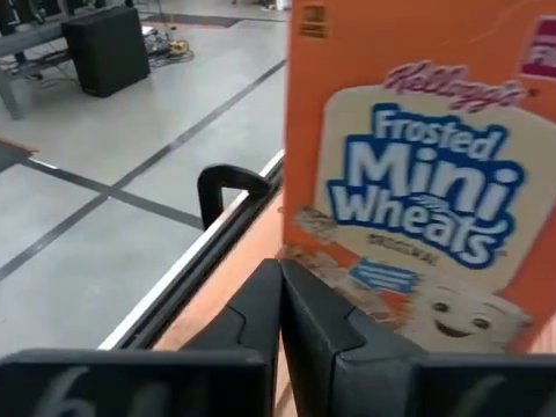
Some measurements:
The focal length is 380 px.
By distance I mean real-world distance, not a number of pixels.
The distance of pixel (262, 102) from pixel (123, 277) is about 1.65 m.
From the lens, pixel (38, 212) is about 1.70 m away.
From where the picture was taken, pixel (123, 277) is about 1.39 m away.
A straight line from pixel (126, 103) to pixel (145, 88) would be 0.28 m long.
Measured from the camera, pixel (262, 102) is 2.61 m away.
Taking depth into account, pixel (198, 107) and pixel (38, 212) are 1.28 m apart.
